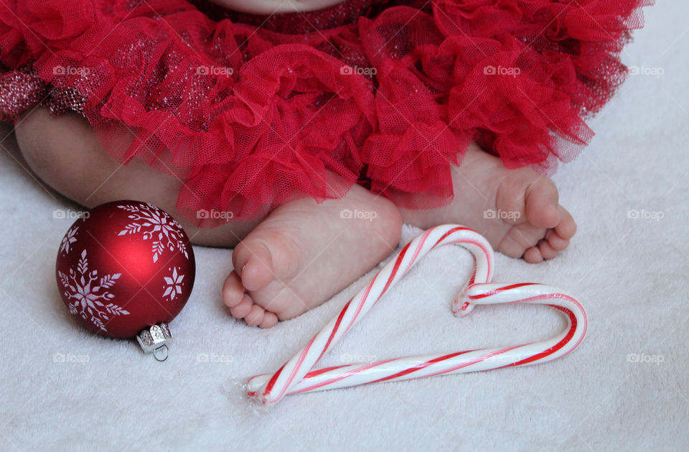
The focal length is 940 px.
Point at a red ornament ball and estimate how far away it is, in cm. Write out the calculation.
Location: (125, 268)
Edge pixels: (61, 292), (190, 243)
Apparent size = sqrt((190 - 61)^2 + (292 - 243)^2) = 138 px
Real size ≈ 6.3 cm
Distance from the camera = focal length * real size / apparent size = 940 * 6.3 / 138 = 42.9 cm
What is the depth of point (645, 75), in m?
0.619
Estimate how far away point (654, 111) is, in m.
0.603
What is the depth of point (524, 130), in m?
0.497
